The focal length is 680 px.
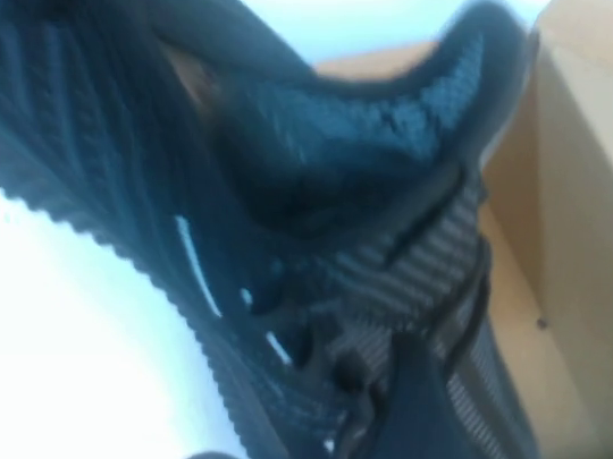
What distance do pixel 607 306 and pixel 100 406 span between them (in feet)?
1.034

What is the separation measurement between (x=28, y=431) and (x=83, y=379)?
4.3 centimetres

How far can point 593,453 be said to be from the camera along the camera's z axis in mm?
434

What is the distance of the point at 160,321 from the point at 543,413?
256 millimetres

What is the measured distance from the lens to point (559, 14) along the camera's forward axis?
42.9cm

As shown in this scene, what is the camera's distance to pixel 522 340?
1.521ft

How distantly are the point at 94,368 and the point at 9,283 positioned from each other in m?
0.085

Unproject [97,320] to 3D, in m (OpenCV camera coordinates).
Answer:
(-0.138, 0.060, 0.447)

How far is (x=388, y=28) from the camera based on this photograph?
59.9 cm

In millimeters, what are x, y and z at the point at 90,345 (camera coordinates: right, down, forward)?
(-140, 75, 439)

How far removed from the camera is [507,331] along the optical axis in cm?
46.4

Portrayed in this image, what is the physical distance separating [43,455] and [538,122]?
36.9 centimetres

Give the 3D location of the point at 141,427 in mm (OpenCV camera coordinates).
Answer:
(-102, 123, 417)

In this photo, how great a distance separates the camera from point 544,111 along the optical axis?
1.437ft

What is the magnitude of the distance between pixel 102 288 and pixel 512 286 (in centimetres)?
28.3

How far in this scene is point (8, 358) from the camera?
0.431m

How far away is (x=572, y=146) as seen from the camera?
419 mm

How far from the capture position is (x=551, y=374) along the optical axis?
0.456 metres
